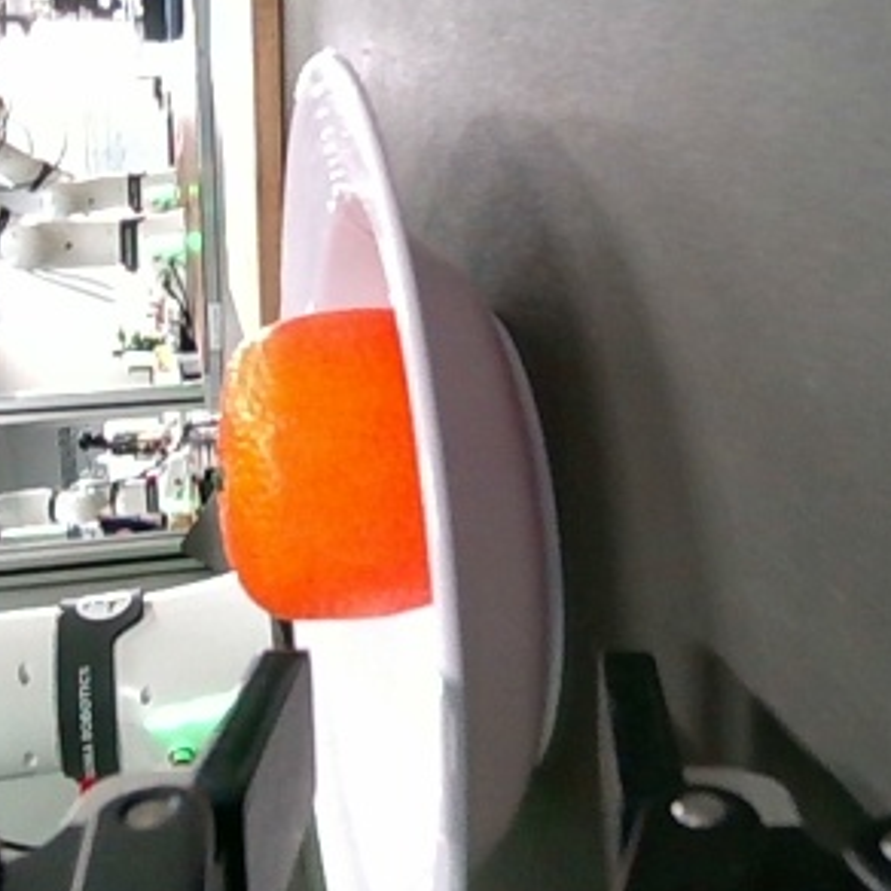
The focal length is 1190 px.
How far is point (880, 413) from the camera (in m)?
0.122
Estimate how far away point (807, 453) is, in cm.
13.7
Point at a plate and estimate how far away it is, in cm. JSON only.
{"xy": [389, 831], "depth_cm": 27.3}
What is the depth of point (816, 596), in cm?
13.6
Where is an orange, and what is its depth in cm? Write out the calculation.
Location: (315, 443)
Endpoints: (304, 314), (331, 618)
Size in the image = sqrt((331 - 304)**2 + (618 - 314)**2) = 305 px
Physical size ~ 6.0 cm
Distance = focal length * physical size / size in the image = 1190 * 6.0 / 305 = 23.4 cm
